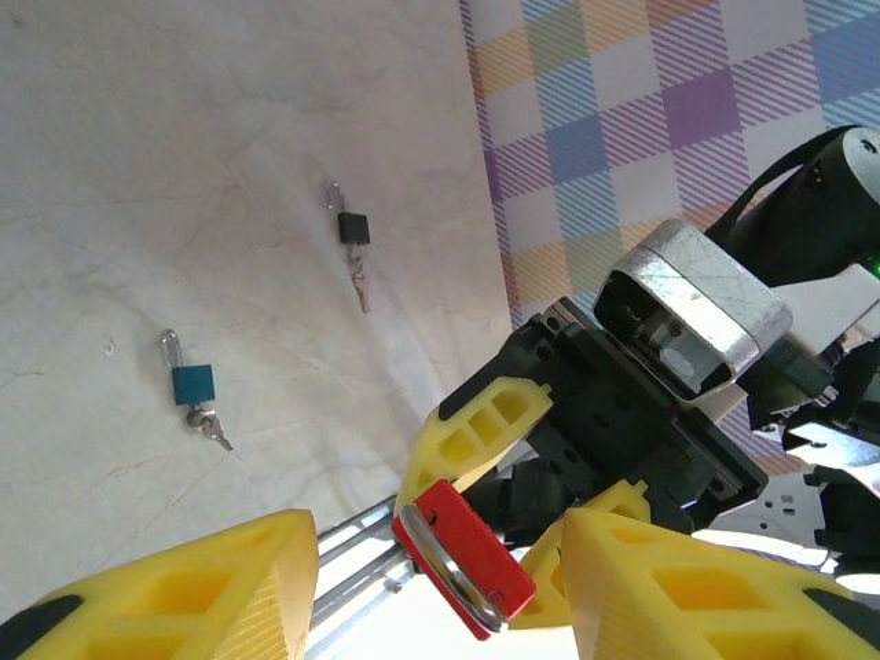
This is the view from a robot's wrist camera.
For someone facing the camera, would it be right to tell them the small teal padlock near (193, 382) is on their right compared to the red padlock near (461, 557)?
Yes

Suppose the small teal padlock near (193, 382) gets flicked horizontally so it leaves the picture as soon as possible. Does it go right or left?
Left

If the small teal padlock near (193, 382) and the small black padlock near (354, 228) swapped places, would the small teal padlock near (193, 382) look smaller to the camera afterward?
Yes

